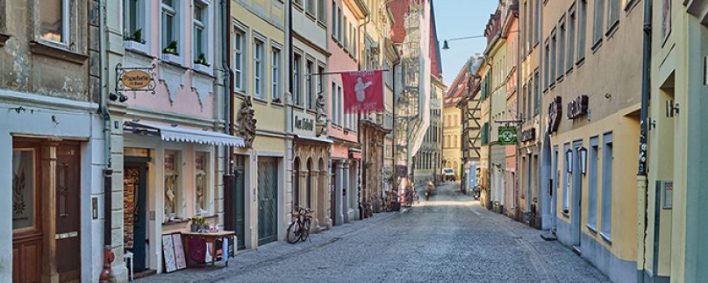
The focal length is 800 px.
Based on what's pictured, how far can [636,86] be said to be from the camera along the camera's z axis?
39.9ft

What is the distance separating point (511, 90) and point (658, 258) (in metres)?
29.3

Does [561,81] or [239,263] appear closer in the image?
[239,263]

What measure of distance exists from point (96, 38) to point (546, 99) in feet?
53.7

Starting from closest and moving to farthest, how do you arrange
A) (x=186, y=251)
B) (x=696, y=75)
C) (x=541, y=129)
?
1. (x=696, y=75)
2. (x=186, y=251)
3. (x=541, y=129)

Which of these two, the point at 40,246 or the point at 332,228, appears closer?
the point at 40,246

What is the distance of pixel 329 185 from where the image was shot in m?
28.7

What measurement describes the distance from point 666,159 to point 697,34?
2.82 metres

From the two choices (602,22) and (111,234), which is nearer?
(111,234)

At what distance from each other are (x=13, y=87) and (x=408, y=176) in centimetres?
4720

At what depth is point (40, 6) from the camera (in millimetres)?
11170

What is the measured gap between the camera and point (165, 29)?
15.1 meters

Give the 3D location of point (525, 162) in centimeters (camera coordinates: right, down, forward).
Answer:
(707, 87, 3306)

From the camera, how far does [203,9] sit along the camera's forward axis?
55.8 feet

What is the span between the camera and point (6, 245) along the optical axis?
410 inches

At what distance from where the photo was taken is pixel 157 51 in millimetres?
14541

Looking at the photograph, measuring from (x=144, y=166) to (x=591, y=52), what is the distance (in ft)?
29.9

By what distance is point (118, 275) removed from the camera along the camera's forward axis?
12630 mm

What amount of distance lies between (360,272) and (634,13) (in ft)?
22.6

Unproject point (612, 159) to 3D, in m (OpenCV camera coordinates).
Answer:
(4.48, 0.32, 13.91)

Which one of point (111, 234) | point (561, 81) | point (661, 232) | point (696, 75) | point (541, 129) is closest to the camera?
point (696, 75)

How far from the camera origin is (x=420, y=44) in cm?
5959

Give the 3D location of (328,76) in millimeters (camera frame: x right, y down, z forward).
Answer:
(-916, -2336, 28888)
